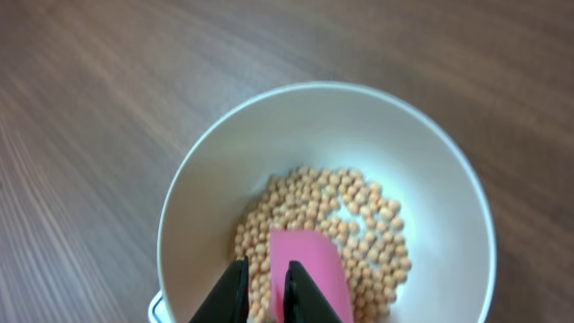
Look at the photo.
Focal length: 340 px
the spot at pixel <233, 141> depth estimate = 8.5 inches
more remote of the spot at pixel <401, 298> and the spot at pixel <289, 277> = The spot at pixel <401, 298>
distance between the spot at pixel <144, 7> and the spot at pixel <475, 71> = 15.6 inches
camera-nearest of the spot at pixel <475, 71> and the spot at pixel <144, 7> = The spot at pixel <475, 71>
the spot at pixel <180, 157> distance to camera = 13.0 inches
